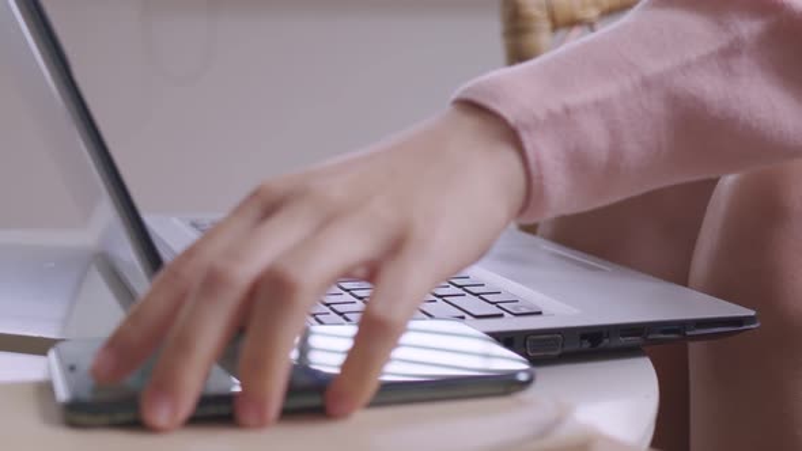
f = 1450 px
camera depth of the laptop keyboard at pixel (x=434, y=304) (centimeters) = 59
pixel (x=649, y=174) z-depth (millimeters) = 543
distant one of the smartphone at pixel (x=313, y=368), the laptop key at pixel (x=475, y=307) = laptop key
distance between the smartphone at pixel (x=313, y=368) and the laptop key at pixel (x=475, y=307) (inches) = 6
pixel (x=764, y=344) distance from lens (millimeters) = 609
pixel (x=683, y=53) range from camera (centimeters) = 54
